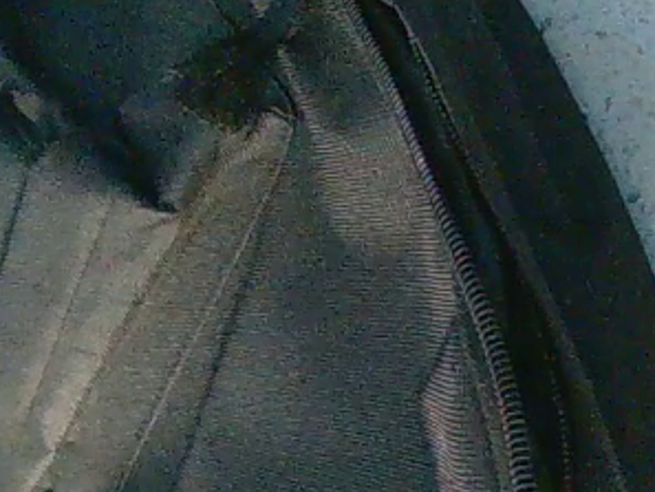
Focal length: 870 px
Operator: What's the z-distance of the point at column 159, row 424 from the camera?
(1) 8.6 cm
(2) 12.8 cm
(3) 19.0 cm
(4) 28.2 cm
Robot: 4
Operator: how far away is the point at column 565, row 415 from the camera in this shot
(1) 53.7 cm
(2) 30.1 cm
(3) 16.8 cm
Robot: 3
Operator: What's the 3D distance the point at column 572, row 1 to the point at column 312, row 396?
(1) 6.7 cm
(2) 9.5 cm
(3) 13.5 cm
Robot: 3
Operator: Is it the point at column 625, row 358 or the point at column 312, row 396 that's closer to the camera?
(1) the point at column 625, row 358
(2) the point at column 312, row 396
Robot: 1
